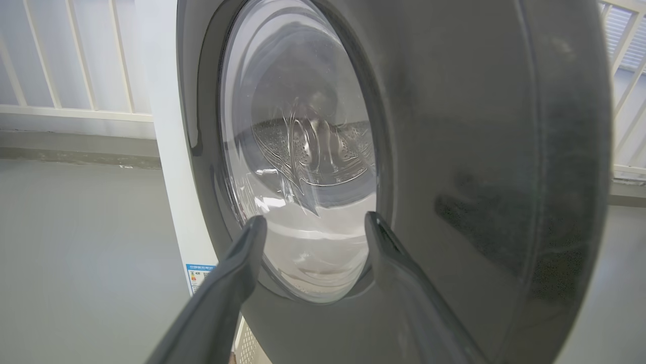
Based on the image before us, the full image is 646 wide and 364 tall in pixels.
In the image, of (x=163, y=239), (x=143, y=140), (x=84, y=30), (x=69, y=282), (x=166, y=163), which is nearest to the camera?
(x=166, y=163)

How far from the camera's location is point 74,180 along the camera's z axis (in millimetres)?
1014

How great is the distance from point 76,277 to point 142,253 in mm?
153

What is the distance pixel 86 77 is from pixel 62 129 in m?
0.379

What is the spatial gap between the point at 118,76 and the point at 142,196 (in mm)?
563

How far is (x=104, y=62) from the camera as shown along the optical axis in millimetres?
1028

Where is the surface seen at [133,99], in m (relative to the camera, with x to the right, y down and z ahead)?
(-0.870, -0.363, 1.121)

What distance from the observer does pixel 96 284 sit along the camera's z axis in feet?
1.971

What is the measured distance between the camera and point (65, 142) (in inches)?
45.54

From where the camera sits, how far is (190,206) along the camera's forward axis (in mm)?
468

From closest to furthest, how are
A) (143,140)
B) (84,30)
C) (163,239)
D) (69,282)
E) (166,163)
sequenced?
(166,163) < (69,282) < (163,239) < (84,30) < (143,140)

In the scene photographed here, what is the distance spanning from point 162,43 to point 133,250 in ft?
2.087

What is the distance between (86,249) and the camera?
27.35 inches

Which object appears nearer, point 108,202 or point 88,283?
point 88,283

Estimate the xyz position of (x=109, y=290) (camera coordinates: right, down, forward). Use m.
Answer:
(-0.523, 0.274, 0.592)

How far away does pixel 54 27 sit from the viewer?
3.052ft

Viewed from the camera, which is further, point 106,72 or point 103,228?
point 106,72

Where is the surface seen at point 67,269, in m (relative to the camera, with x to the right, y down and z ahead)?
(-0.673, 0.239, 0.627)

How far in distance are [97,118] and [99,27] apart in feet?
1.485

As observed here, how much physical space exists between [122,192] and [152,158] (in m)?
0.256

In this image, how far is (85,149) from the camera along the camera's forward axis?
3.727 ft

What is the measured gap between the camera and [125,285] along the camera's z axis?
24.00 inches

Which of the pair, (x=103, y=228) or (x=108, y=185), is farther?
(x=108, y=185)
